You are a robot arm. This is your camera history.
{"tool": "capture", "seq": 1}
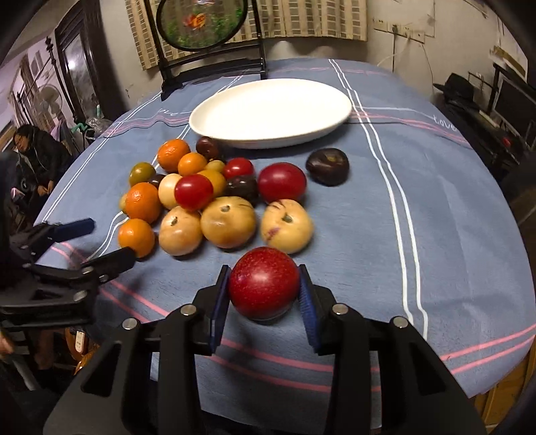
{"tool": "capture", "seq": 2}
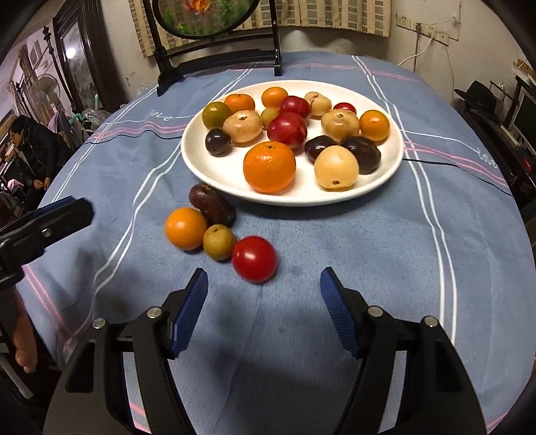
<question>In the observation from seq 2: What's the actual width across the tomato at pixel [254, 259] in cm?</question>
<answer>About 3.1cm</answer>
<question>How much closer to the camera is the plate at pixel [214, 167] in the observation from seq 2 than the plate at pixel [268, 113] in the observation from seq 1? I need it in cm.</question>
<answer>10.2cm</answer>
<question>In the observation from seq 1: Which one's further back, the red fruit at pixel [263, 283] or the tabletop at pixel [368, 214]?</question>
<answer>The tabletop</answer>
